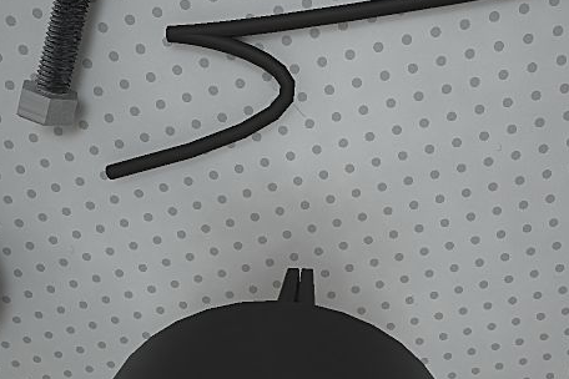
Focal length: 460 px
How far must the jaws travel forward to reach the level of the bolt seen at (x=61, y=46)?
approximately 0.040 metres
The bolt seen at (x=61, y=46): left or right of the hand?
left
